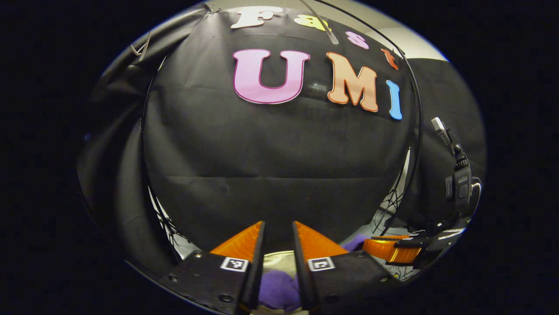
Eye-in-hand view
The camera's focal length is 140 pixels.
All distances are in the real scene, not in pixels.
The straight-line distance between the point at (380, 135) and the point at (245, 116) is 61.8 cm.
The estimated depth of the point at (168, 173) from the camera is 37.4 cm.
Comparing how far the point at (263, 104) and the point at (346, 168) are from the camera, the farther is the point at (346, 168).
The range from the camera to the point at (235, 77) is 38.5 cm.
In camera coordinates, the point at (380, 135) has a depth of 54.5 cm.
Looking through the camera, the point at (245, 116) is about 42.4 cm away.
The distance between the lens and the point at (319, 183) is 53.3 cm.
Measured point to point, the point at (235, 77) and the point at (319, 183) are 54.5 cm apart.
